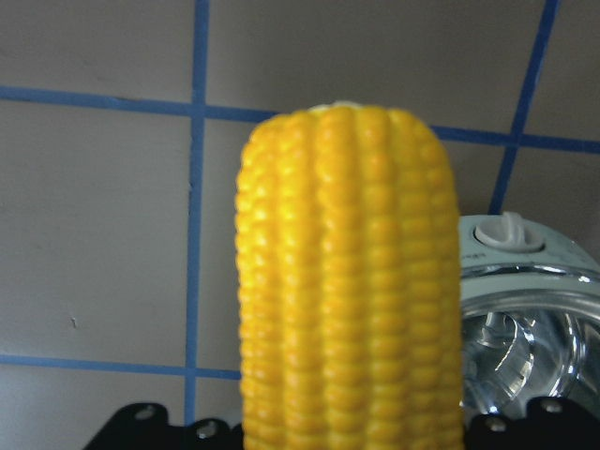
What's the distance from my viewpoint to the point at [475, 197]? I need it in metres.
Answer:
0.355 metres or so.
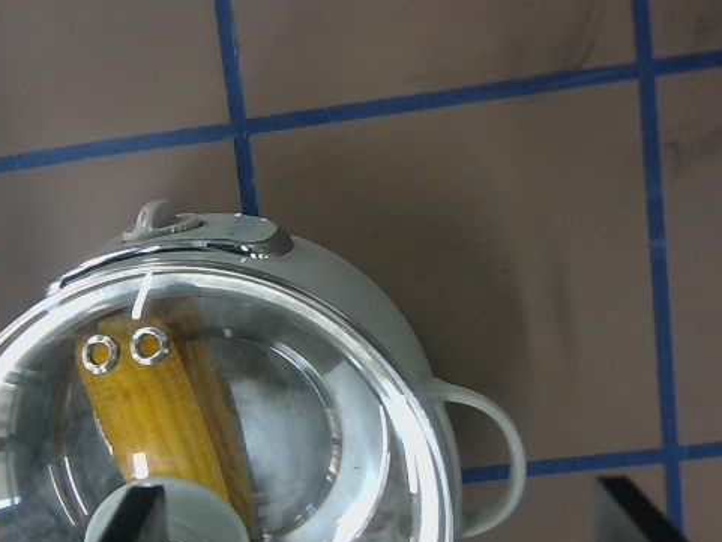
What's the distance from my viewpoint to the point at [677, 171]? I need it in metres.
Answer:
0.415 metres or so.
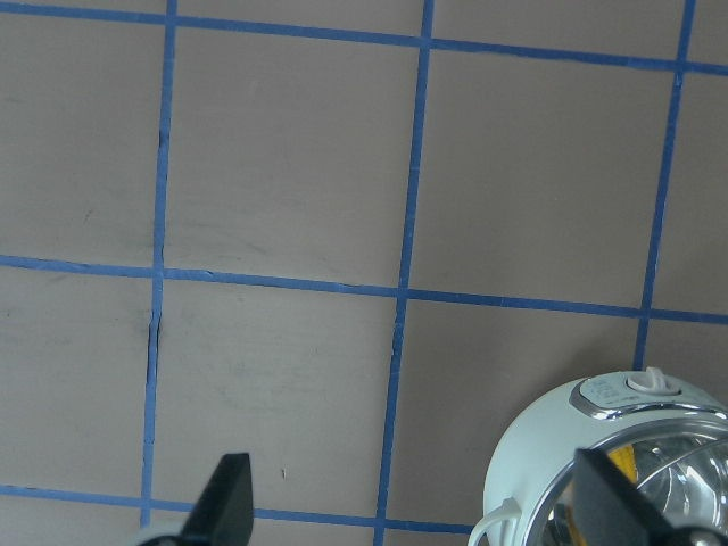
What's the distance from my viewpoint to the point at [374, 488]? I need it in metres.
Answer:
0.536 metres or so.
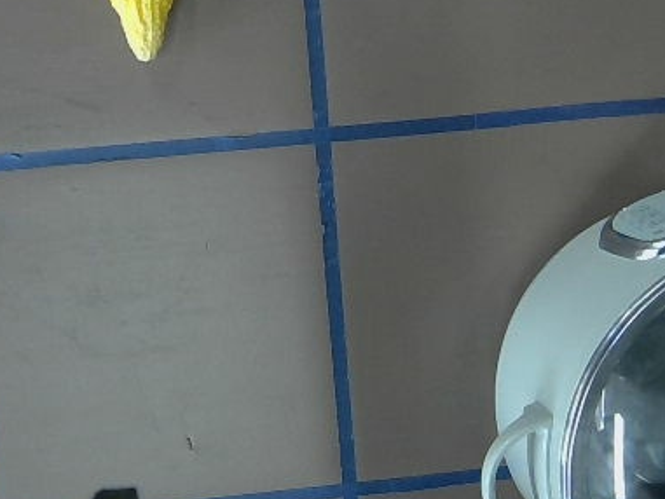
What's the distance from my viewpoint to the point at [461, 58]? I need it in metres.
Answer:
0.503 metres or so.
